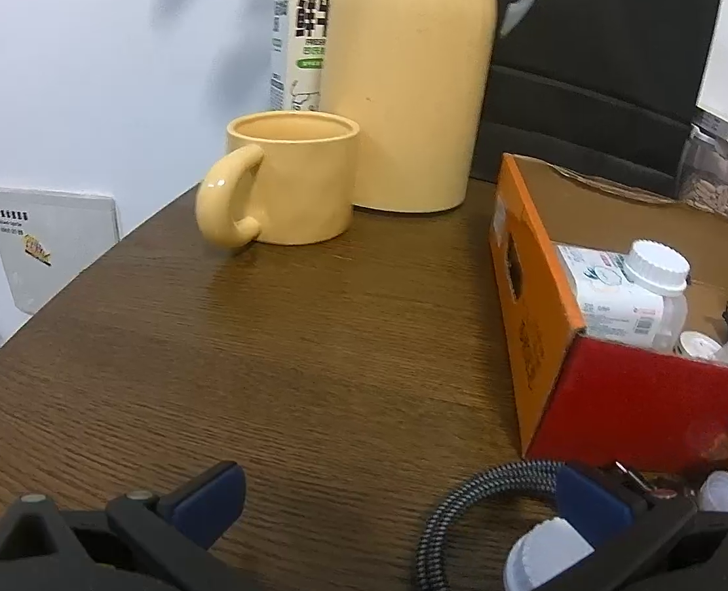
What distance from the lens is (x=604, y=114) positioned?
43.2 centimetres

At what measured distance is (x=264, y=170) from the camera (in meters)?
0.301

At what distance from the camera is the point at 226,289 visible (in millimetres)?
284

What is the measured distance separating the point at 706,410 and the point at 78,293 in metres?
0.339

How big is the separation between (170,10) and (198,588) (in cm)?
74.0

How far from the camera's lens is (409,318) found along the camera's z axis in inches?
10.74

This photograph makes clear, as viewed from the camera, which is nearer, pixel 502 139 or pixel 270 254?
pixel 270 254

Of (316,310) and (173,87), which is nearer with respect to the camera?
(316,310)

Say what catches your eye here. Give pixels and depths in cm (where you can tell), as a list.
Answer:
- white cap [543, 556]: 13.2 cm
- braided cable [471, 491]
- yellow thermos [412, 58]: 32.8 cm
- milk carton [301, 38]: 40.9 cm
- brown table [287, 353]: 24.0 cm

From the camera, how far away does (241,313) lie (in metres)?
0.265

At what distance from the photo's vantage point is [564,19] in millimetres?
403

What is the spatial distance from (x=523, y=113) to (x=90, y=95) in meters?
0.667

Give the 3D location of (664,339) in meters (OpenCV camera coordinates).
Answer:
(0.169, 0.022, 0.239)

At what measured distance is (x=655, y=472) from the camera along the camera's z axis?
0.184 m

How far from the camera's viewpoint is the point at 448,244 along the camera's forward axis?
1.163ft

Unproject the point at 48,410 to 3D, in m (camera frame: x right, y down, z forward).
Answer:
(-0.150, 0.049, 0.191)

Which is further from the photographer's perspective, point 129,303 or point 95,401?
point 129,303

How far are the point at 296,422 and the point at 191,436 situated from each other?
4.6 cm
